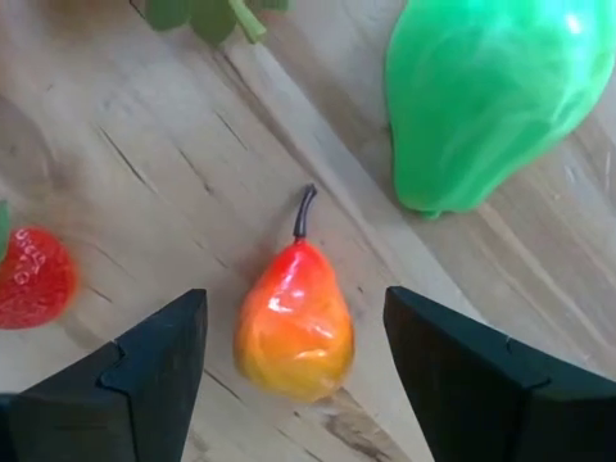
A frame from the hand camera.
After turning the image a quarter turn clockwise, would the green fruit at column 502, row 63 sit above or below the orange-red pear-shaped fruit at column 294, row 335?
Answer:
Below
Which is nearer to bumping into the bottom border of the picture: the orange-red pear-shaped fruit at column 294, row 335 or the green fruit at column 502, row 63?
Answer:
The orange-red pear-shaped fruit
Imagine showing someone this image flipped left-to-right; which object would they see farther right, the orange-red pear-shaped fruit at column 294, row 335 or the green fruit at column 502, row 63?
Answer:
The orange-red pear-shaped fruit
